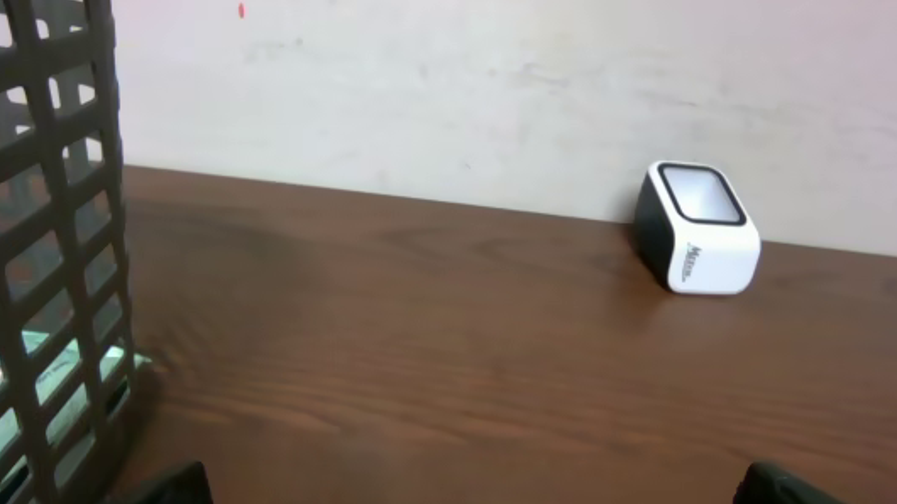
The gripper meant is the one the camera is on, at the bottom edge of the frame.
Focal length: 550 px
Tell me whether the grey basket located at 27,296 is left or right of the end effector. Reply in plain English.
From the hand's current position, the grey basket located at 27,296 is to the left.

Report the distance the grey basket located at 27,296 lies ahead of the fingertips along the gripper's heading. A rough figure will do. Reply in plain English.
Along where the gripper points, the separation between its tips and the grey basket located at 27,296 is 83 mm.

